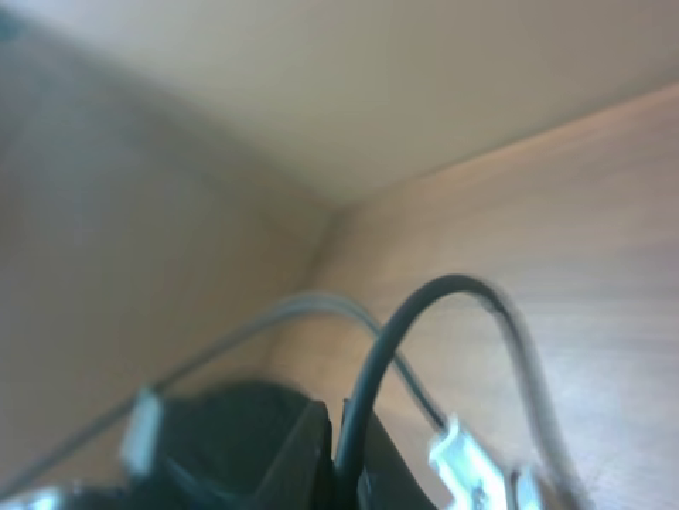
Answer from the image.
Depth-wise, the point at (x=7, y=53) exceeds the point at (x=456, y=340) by 321 mm.
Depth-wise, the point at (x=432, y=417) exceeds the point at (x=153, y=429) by 328 mm.
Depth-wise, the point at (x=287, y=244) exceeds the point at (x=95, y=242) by 152 mm.
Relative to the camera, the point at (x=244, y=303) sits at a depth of 965 mm.
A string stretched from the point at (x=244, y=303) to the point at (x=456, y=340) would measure 562 mm.
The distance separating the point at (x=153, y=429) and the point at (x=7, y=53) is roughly 968 mm.
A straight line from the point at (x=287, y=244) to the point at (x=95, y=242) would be 377 mm long.
